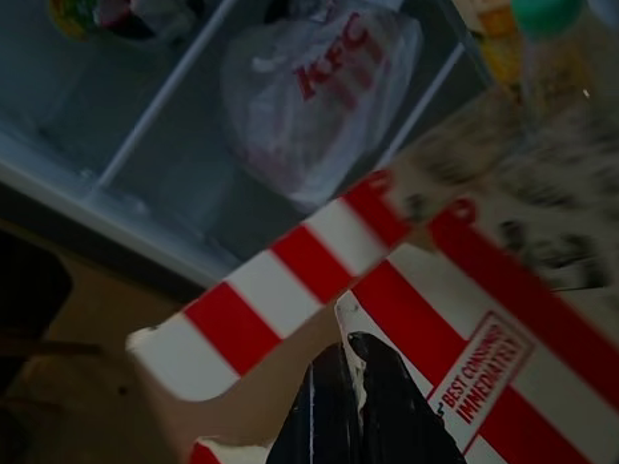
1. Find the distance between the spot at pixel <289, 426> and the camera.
8.4 centimetres.
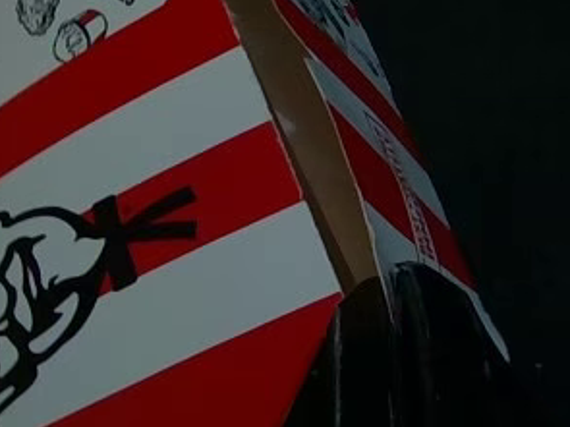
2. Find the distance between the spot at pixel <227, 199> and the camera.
12.4 centimetres.
